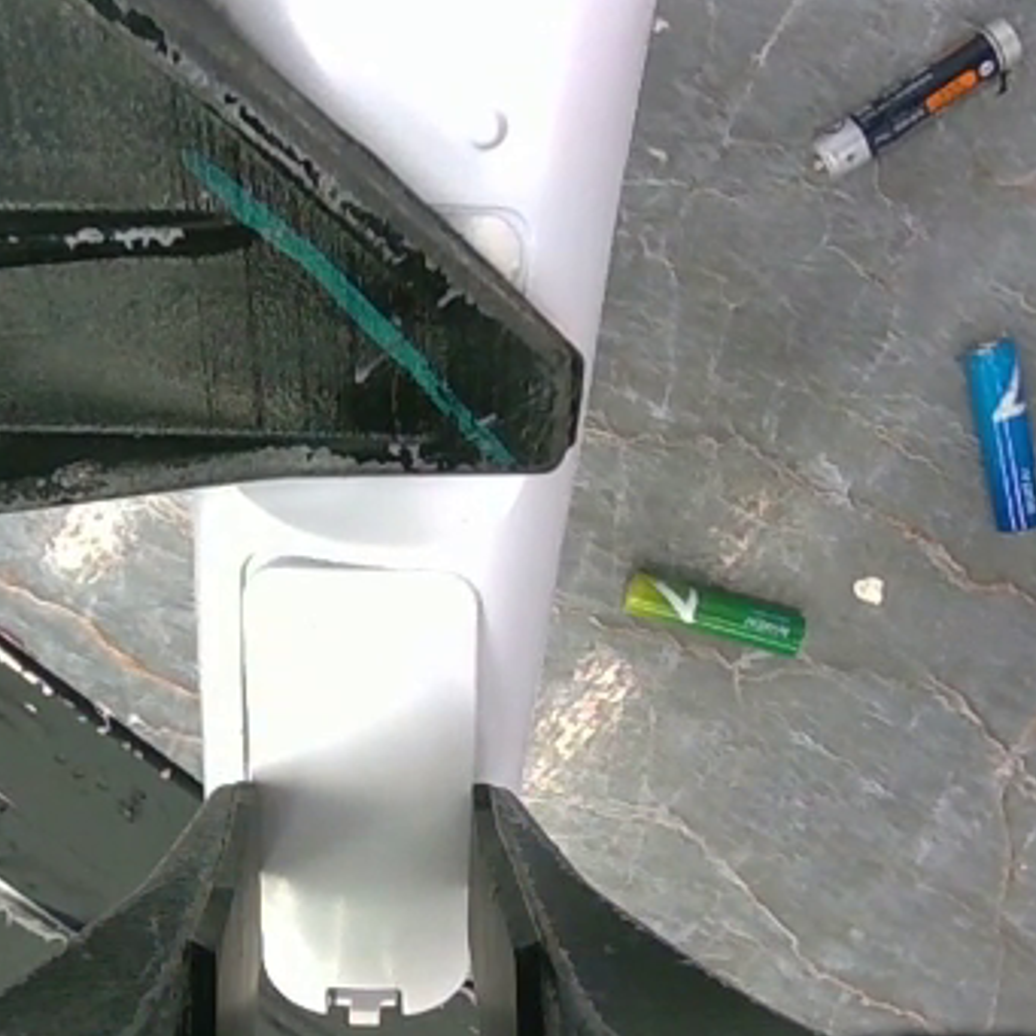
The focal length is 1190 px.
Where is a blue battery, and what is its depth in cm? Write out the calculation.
Pixel: (991, 369)
Edge pixels: (988, 344), (1023, 529)
Apparent span = sqrt((1023 - 988)^2 + (529 - 344)^2) = 188 px
Actual span ≈ 4.2 cm
Distance = focal length * actual span / apparent span = 1190 * 4.2 / 188 = 26.6 cm
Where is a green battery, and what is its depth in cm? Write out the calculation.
Pixel: (736, 618)
Edge pixels: (626, 590), (802, 635)
Apparent span = sqrt((802 - 626)^2 + (635 - 590)^2) = 182 px
Actual span ≈ 4.3 cm
Distance = focal length * actual span / apparent span = 1190 * 4.3 / 182 = 28.1 cm
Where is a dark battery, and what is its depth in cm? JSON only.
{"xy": [979, 59], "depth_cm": 23.9}
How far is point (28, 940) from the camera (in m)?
0.35
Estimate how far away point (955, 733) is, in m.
0.29
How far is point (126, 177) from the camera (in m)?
0.10
